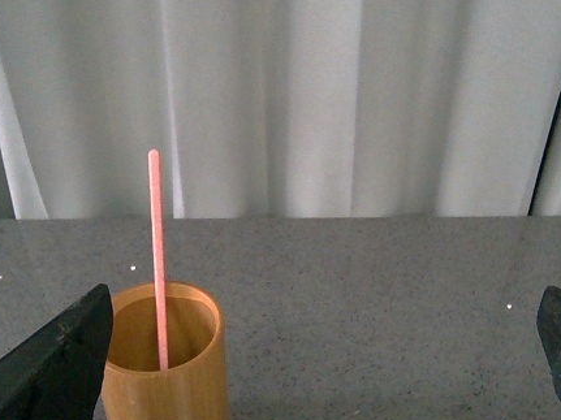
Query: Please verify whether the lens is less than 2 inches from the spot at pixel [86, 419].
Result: No
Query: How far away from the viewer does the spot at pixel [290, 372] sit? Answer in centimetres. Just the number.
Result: 44.8
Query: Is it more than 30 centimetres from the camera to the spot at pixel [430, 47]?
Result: Yes
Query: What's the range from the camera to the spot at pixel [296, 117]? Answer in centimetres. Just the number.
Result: 59.2
